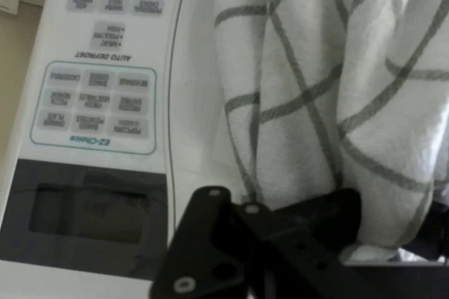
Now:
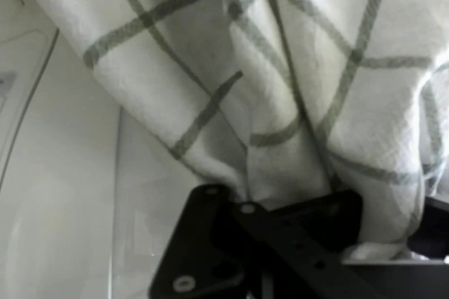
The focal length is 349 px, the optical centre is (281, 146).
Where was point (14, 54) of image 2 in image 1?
out of view
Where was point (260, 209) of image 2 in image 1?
on the gripper
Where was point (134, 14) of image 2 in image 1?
out of view
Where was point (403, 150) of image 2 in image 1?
moved
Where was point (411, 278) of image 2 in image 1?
on the gripper
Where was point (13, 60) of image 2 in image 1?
out of view
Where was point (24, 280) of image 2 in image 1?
[199, 44]
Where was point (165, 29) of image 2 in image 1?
out of view
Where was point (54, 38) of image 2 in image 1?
out of view
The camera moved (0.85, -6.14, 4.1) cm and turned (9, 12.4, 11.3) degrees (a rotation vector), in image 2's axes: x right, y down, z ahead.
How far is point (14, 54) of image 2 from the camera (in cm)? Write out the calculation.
In image 1: out of view, so can't triangulate
Depth ≈ 15.7 cm
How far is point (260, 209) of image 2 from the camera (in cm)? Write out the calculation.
In image 1: it moves with the camera, so can't triangulate
Depth ≈ 11.5 cm
